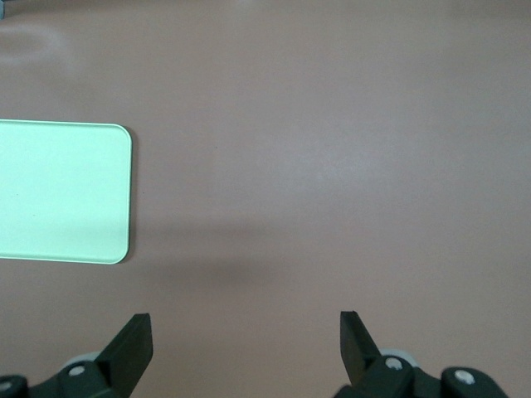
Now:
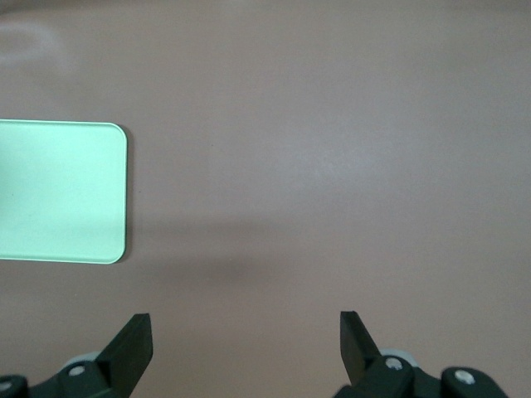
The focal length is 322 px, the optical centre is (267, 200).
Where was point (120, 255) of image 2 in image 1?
[123, 256]
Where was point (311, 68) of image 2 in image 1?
[314, 72]
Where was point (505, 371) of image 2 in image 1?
[504, 373]
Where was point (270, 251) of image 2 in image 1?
[273, 253]
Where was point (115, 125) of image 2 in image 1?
[120, 126]
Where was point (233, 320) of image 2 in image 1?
[235, 321]
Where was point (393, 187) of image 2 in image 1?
[394, 190]
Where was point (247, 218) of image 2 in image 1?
[250, 220]
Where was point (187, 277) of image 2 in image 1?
[189, 278]
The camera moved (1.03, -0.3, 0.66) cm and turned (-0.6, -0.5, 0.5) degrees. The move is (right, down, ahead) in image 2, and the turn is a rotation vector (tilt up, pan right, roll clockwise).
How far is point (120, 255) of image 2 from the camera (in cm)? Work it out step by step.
In image 1: (123, 256)
Lens distortion: small
With the camera's turn undone = (123, 256) rotated by (0.6, 0.5, -0.5) degrees = (127, 254)
Shift in x = 127 - 120 = 7 px, too small to triangulate
Estimated depth ≈ 60.8 cm
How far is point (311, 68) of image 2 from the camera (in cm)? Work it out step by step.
In image 1: (314, 72)
Lens distortion: small
With the camera's turn undone = (314, 72) rotated by (0.6, 0.5, -0.5) degrees = (316, 67)
Shift in x = 316 - 311 = 5 px, too small to triangulate
Estimated depth ≈ 58.4 cm
